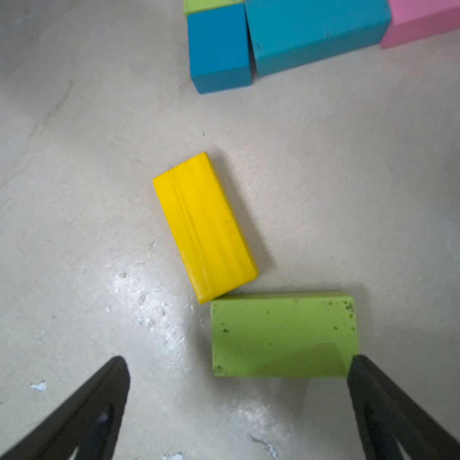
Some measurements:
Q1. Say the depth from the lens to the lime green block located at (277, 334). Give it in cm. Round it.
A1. About 11 centimeters.

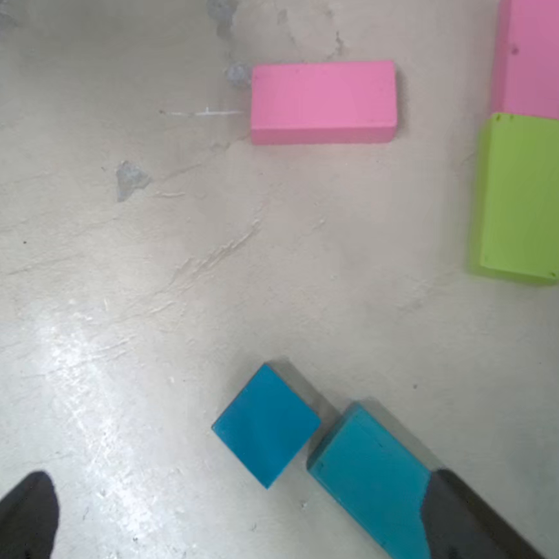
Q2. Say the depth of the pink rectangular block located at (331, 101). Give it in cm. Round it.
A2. About 18 centimeters.

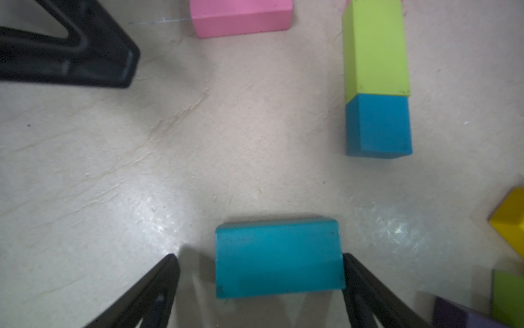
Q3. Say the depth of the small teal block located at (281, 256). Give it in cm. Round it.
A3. About 9 centimeters.

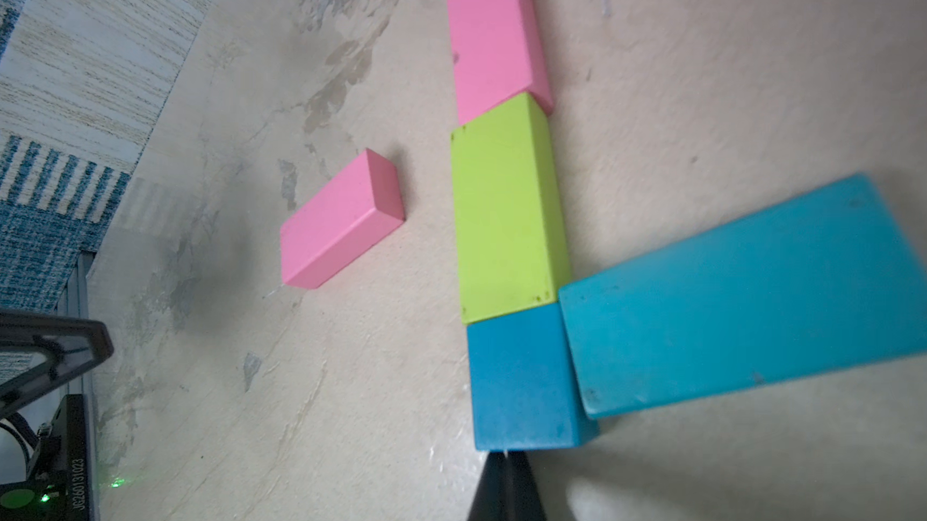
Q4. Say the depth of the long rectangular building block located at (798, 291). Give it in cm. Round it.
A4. About 7 centimeters.

